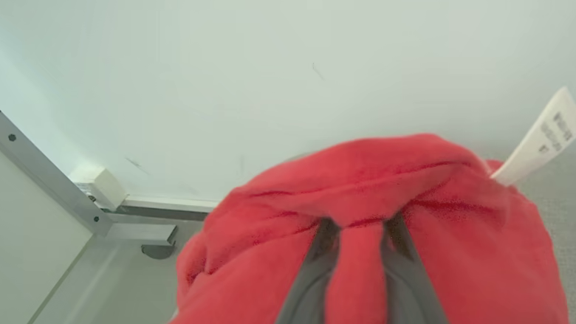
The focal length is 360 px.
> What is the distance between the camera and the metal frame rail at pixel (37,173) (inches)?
29
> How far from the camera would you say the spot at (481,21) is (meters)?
0.37
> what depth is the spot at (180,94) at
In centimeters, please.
59
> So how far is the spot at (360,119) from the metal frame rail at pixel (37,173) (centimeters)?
60
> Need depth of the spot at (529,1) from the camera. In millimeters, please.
337
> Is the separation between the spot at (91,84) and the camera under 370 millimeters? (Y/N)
N
